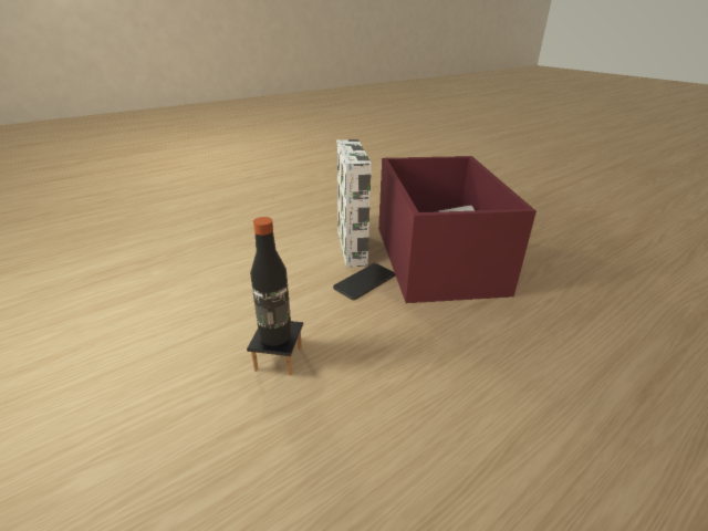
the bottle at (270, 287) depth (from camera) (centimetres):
68.1
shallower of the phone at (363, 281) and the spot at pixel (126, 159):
phone at (363, 281)
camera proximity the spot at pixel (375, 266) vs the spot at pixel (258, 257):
spot at pixel (258, 257)
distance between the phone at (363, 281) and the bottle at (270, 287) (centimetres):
37.2
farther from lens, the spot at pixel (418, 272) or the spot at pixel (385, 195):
spot at pixel (385, 195)
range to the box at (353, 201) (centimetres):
99.4
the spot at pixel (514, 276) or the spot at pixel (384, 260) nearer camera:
spot at pixel (514, 276)
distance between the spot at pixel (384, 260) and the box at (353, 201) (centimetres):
20.4
